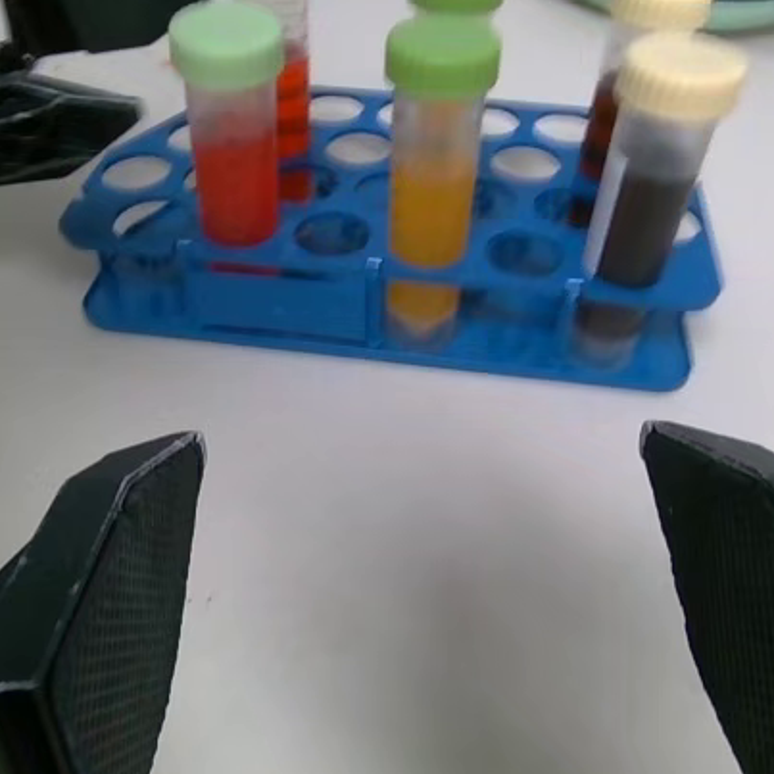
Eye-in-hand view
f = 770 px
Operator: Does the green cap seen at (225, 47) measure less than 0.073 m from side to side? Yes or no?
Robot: yes
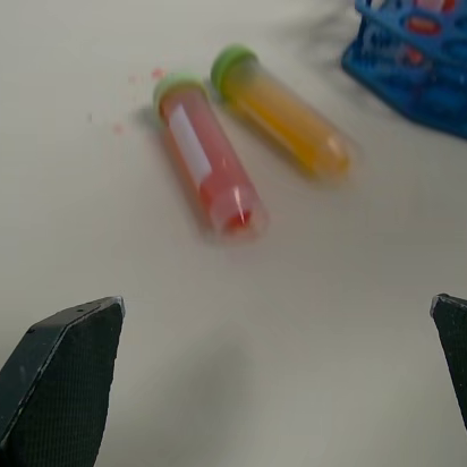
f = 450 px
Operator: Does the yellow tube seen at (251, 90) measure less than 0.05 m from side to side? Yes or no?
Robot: yes
